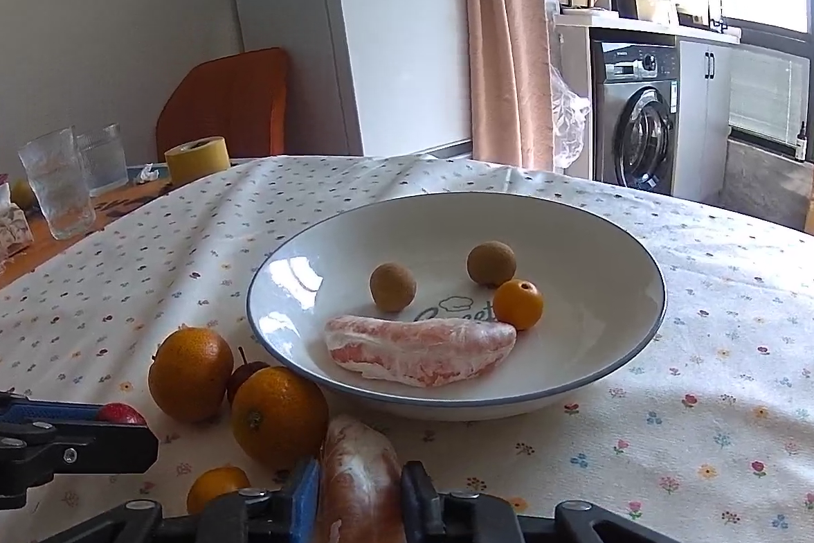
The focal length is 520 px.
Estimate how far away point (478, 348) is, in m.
0.218
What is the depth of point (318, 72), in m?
1.037
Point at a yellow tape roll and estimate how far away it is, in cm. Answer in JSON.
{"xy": [200, 158], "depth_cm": 58.0}
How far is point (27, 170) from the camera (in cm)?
48.3
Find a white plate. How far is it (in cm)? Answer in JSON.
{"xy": [599, 280], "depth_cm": 25.2}
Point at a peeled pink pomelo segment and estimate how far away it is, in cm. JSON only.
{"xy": [430, 352], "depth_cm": 21.7}
